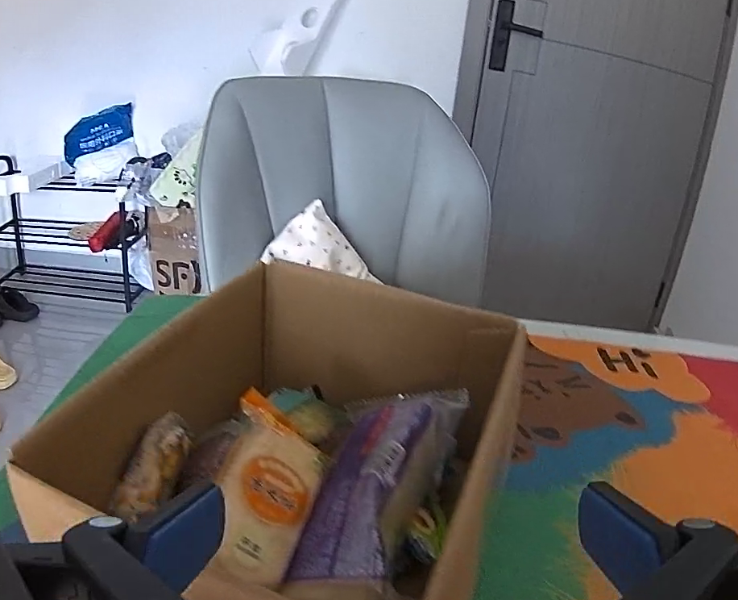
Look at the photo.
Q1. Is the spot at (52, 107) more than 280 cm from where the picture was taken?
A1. no

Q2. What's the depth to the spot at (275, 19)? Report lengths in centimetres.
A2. The camera is 168.0 cm from the spot at (275, 19).

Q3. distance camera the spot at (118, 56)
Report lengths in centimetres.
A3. Estimated at 175.3 cm.

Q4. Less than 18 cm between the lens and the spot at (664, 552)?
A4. yes

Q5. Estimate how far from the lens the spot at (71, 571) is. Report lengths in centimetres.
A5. Depth: 8.2 cm.

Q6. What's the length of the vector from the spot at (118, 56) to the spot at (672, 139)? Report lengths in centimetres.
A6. Around 182.8 cm.

